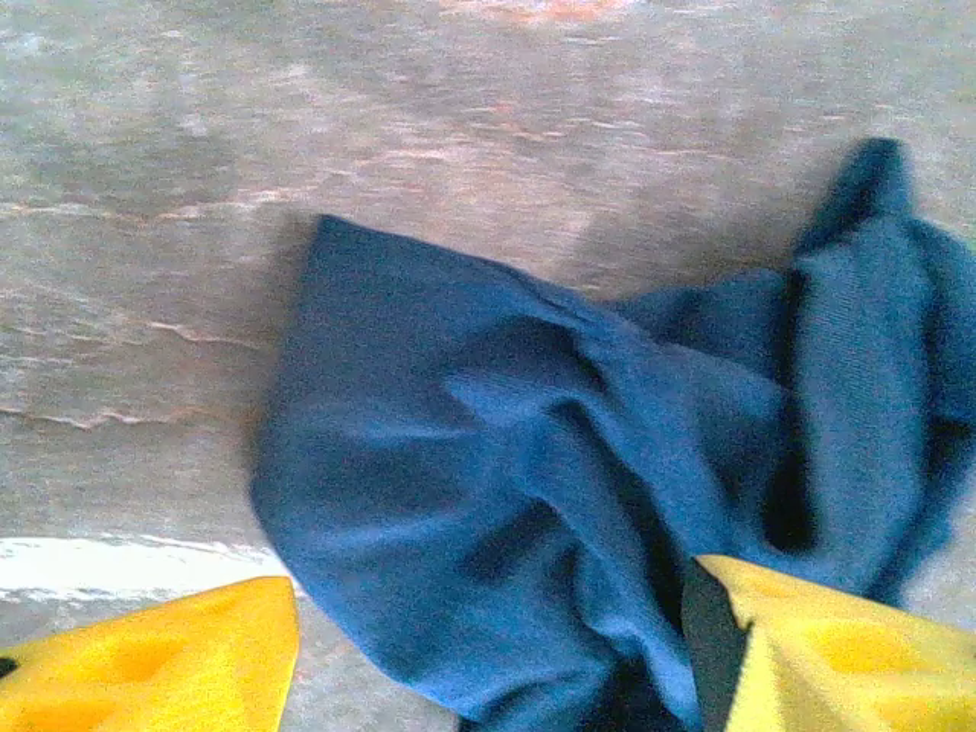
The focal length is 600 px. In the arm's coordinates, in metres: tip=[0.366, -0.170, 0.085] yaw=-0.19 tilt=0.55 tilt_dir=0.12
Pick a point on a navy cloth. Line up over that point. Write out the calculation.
Navy cloth: pixel (504, 458)
Where the gripper would land: (374, 464)
Offset right in the picture ≈ 0.029 m
Offset up in the picture ≈ -0.002 m
Picture right, in the arm's axes = (cos(yaw), sin(yaw)) = (cos(-0.19), sin(-0.19)) = (0.982, -0.189)
Picture up, in the arm's axes = (-sin(yaw), cos(yaw)) = (0.189, 0.982)
Move = offset right · picture right + offset up · picture up = 0.029 · (0.982, -0.189) + (-0.002) · (0.189, 0.982) = (0.028, -0.007) m
Target = tip + move = (0.366, -0.170) + (0.028, -0.007) = (0.394, -0.177) m
Distance to move = √(0.028² + (-0.007)²) = 0.029 m
Already lined up (within 0.02 m)? 0.029 ≥ 0.02, so no
